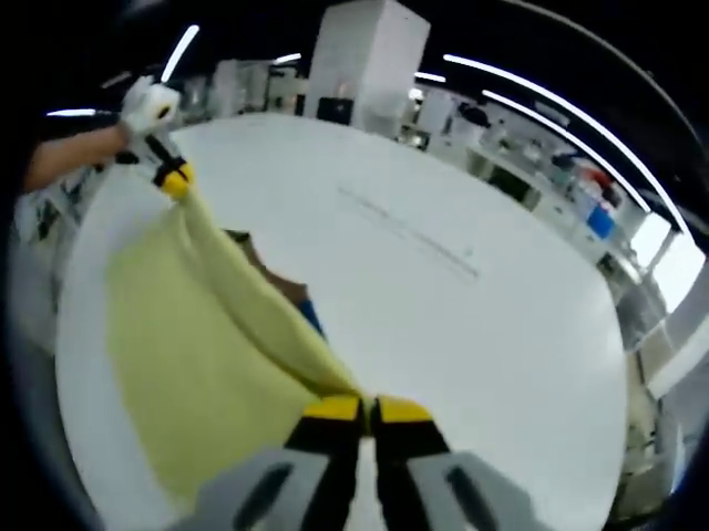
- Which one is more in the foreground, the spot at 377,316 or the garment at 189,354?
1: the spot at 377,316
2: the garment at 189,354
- 2: the garment at 189,354
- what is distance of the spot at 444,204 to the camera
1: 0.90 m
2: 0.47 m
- 2: 0.47 m
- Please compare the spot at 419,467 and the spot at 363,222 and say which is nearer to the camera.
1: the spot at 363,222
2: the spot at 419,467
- 2: the spot at 419,467
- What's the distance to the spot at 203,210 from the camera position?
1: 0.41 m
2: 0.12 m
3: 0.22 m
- 3: 0.22 m
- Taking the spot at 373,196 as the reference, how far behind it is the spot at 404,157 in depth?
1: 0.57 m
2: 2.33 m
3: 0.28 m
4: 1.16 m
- 3: 0.28 m
